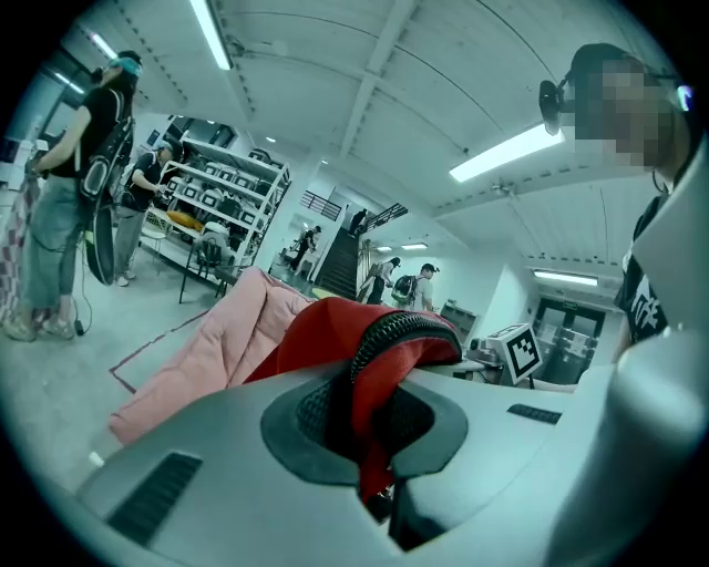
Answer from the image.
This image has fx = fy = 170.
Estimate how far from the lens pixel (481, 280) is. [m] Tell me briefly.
I'd estimate 2.91 metres.
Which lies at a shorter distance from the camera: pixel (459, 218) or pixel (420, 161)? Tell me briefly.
Pixel (420, 161) is closer.
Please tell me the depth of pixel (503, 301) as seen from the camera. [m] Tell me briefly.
Estimated at 2.65 metres.
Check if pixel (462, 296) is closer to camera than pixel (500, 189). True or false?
False
